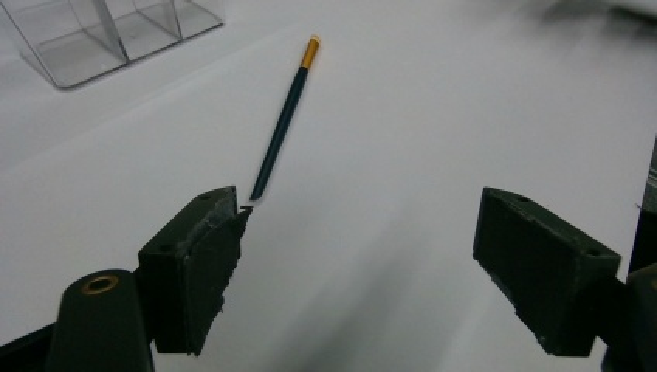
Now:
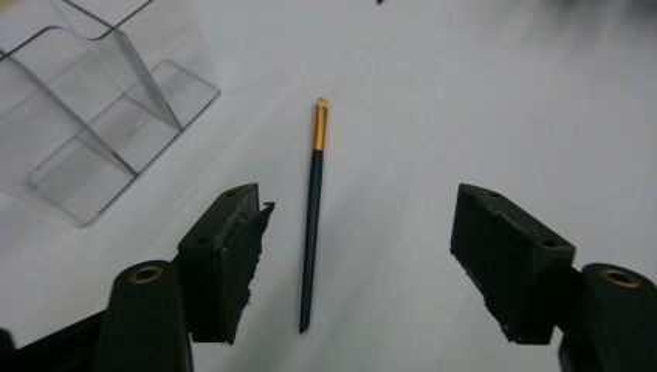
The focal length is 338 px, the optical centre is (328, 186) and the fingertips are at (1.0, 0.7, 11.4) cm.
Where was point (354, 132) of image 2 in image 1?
[341, 65]
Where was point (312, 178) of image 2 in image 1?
[293, 85]
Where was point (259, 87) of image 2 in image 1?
[261, 25]
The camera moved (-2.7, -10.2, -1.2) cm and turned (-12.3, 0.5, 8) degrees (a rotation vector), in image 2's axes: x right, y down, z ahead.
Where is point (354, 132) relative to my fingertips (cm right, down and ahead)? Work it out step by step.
Same point in image 1: (341, 65)
Lens distortion: small
Without the rotation = (341, 65) rotated by (12.3, -0.5, -8) degrees = (315, -25)
Parallax in y = -25 - 132 = -157 px
Pixels from centre = -25 - 186 = -211 px
Depth = (focal length × move down - pixels from centre × move ahead) / parallax = (338 × (-10.2) - (-211) × (-1.2)) / (-157) = (-3447.6 - 253.2) / (-157) = -3700.8 / (-157) = 23.6 cm
Right of the camera = (x - centre x) × depth / focal length = (354 - 328) × 23.6 / 338 = 1.8 cm
Down from the camera = (y - centre y) × depth / focal length = (132 - 186) × 23.6 / 338 = -3.8 cm
From the fingertips = (right, down, depth) - fingertips = (1.8, -3.8, 23.6) - (1.0, 0.7, 11.4) = (0.8, -4.5, 12.2) cm
Between the fingers? no
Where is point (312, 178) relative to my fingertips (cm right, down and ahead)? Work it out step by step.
Same point in image 1: (293, 85)
Lens distortion: small
Without the rotation = (293, 85) rotated by (12.3, -0.5, -8) degrees = (266, 6)
Parallax in y = 6 - 178 = -172 px
Pixels from centre = 6 - 186 = -180 px
Depth = (focal length × move down - pixels from centre × move ahead) / parallax = (338 × (-10.2) - (-180) × (-1.2)) / (-172) = (-3447.6 - 216) / (-172) = -3663.6 / (-172) = 21.3 cm
Right of the camera = (x - centre x) × depth / focal length = (312 - 328) × 21.3 / 338 = -1.0 cm
Down from the camera = (y - centre y) × depth / focal length = (178 - 186) × 21.3 / 338 = -0.5 cm
From the fingertips = (right, down, depth) - fingertips = (-1.0, -0.5, 21.3) - (1.0, 0.7, 11.4) = (-2.0, -1.2, 9.9) cm
Between the fingers? no
